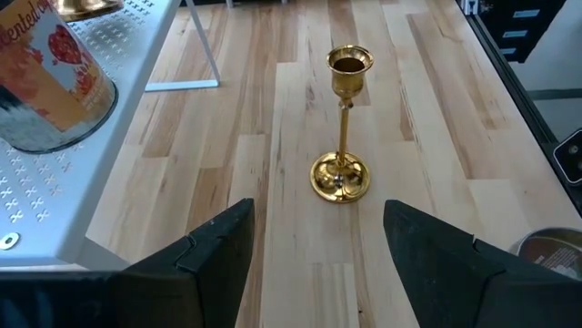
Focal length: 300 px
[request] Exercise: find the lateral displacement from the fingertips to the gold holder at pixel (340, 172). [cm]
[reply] Best guess: 4.1 centimeters to the right.
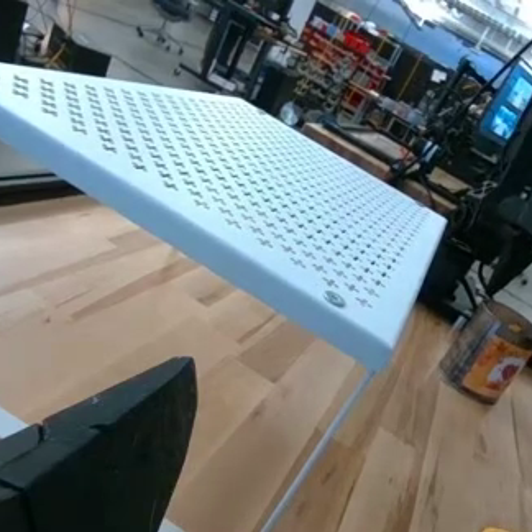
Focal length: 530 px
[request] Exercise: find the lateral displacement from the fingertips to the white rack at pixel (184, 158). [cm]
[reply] Best guess: 8.8 centimeters to the left.
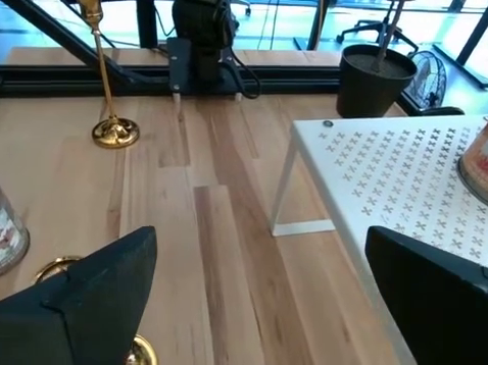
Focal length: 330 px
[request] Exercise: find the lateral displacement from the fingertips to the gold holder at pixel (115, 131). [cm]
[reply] Best guess: 18.7 centimeters to the left.
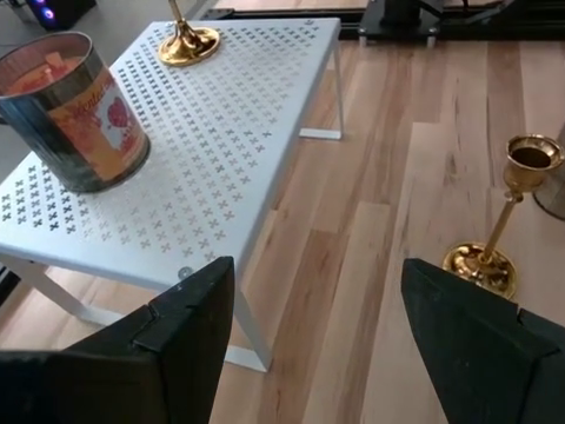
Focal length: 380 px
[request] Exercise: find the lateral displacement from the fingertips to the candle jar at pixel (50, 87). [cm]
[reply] Best guess: 15.0 centimeters to the left.
